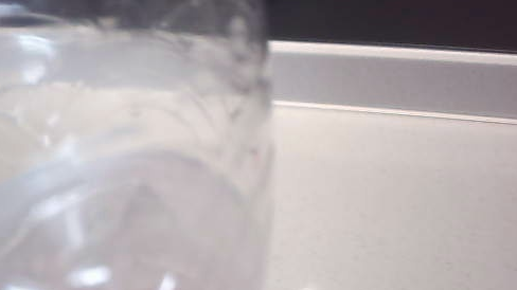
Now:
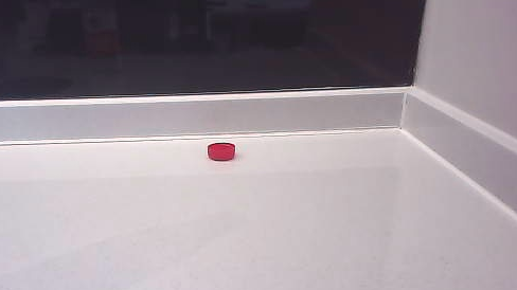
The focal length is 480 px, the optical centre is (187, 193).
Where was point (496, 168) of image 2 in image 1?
out of view
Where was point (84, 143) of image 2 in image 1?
[368, 119]
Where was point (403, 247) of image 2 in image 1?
out of view
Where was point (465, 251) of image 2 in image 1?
out of view
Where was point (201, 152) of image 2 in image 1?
out of view
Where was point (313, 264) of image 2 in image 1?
out of view
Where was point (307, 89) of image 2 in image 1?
out of view
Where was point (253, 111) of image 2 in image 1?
out of view
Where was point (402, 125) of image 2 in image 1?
out of view
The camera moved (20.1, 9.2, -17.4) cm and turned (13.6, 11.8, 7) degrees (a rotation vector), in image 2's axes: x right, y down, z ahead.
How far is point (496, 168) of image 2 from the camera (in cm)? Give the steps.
Same point in image 1: out of view, so can't triangulate
Estimated depth ≈ 45.2 cm
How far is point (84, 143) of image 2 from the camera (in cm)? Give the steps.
Same point in image 1: (368, 119)
Lens distortion: small
Without the rotation = (368, 119) rotated by (-13.6, -11.8, -7) degrees = (257, 220)
Parallax in x = 257 − 84 = 173 px
Pixels from centre = 257 − 187 = 70 px
Depth = (focal length × move right − pixels from centre × move ahead) / parallax = (480 × 20.1 − 70 × (-17.4)) / 173 = (9648 − (-1218)) / 173 = 10866 / 173 = 62.8 cm
